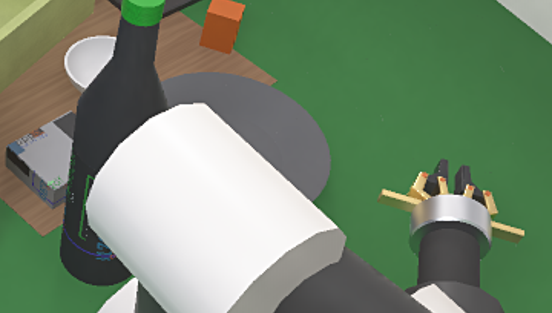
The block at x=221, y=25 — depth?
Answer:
1076 millimetres
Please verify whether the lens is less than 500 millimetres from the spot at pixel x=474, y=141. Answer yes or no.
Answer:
no
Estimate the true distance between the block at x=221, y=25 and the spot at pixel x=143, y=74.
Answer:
404 millimetres
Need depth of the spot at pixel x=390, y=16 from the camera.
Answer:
1232 millimetres
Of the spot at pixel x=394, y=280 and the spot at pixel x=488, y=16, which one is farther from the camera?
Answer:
the spot at pixel x=488, y=16
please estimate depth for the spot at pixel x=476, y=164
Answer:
1071 millimetres
